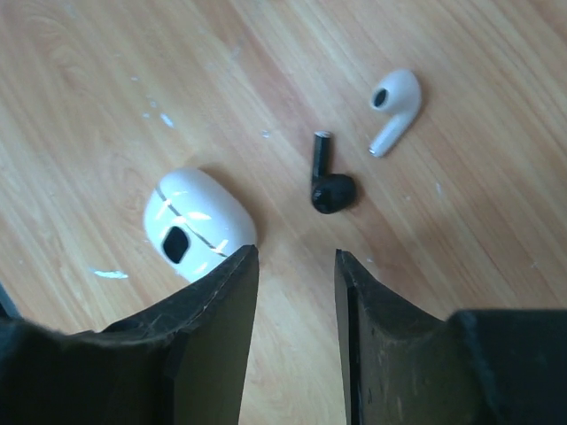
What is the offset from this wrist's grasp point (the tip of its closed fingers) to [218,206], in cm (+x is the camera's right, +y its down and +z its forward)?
(-3.2, -2.0, 1.5)

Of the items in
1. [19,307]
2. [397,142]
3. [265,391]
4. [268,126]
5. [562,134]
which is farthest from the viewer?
[19,307]

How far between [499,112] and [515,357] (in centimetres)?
11.4

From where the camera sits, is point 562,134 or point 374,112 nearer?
point 562,134

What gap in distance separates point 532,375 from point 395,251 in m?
0.122

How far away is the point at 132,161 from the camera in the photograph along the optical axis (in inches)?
8.04

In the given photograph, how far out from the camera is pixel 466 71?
0.123m

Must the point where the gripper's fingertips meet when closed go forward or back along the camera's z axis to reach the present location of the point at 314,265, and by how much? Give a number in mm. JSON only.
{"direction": "forward", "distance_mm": 19}

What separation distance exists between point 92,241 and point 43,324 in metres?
0.098

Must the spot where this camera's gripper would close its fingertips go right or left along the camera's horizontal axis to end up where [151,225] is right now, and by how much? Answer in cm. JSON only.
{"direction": "left", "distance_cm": 6.3}

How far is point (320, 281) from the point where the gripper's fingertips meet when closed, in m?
0.026

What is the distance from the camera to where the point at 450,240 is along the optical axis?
0.454 ft

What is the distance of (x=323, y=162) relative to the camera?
0.151 m

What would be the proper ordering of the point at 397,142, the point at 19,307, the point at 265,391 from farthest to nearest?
the point at 19,307
the point at 265,391
the point at 397,142

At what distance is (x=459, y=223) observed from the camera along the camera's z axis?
0.136 meters

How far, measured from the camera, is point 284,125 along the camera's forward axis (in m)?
0.159

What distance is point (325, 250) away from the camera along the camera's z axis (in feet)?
0.537

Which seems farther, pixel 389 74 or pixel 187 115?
pixel 187 115

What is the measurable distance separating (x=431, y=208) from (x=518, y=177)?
0.031 meters

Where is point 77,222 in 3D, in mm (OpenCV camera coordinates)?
(-124, 6, 237)

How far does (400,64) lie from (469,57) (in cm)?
2.3

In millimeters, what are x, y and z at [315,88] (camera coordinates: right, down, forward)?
(13, -49, 149)

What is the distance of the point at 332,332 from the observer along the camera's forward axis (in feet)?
0.565

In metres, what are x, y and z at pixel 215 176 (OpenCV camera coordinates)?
(-0.031, -0.017, 0.182)

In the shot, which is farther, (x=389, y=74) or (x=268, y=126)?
(x=268, y=126)

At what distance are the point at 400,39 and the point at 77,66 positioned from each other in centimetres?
16.8

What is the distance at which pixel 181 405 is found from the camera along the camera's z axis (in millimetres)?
65
